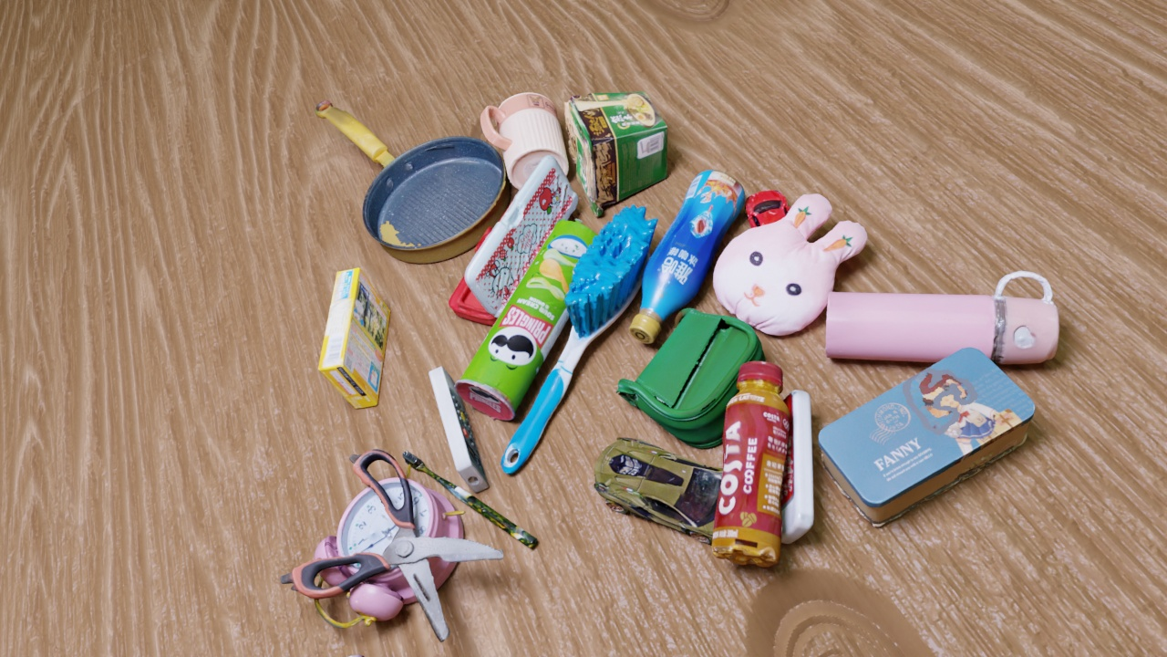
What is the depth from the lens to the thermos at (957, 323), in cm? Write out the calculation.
Edges: (826, 317), (1059, 317)
Real size parallel to the image plane: about 21.9 cm
Size in the image = 1059 - 826 = 233 px
Focal length: about 840 px
Distance from the camera = focal length * real size / size in the image = 840 * 21.9 / 233 = 79.0 cm
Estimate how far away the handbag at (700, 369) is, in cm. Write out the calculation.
Edges: (743, 321), (664, 428)
Real size parallel to the image plane: about 13.3 cm
Size in the image = sqrt((743 - 664)^2 + (428 - 321)^2) = 133 px
Distance from the camera = focal length * real size / size in the image = 840 * 13.3 / 133 = 84.0 cm
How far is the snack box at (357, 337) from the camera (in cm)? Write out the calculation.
Edges: (362, 271), (343, 397)
Real size parallel to the image plane: about 14.6 cm
Size in the image = sqrt((362 - 343)^2 + (397 - 271)^2) = 127 px
Distance from the camera = focal length * real size / size in the image = 840 * 14.6 / 127 = 96.6 cm
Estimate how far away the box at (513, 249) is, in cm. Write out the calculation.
Edges: (563, 168), (457, 314)
Real size parallel to the image plane: about 21.3 cm
Size in the image = sqrt((563 - 457)^2 + (314 - 168)^2) = 180 px
Distance from the camera = focal length * real size / size in the image = 840 * 21.3 / 180 = 99.4 cm
